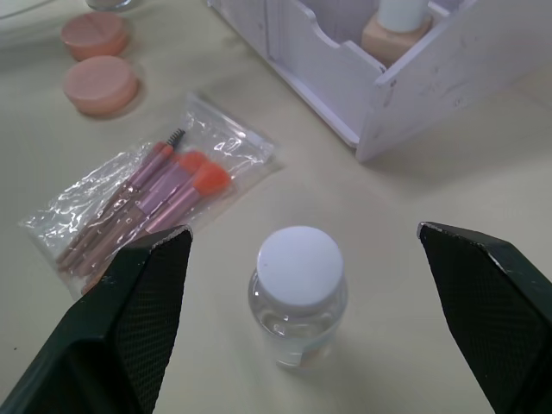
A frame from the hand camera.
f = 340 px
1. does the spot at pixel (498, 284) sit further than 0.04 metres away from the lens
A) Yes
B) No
A)
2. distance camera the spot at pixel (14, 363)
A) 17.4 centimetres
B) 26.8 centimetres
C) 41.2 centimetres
A)
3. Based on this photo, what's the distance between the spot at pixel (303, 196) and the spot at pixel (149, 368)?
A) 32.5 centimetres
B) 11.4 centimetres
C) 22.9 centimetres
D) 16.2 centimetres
D)
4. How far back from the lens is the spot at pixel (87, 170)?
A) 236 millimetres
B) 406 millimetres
A)
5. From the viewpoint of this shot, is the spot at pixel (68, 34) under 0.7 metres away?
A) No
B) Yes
B)
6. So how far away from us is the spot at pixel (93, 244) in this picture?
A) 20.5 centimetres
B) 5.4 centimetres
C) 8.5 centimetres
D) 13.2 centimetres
A)
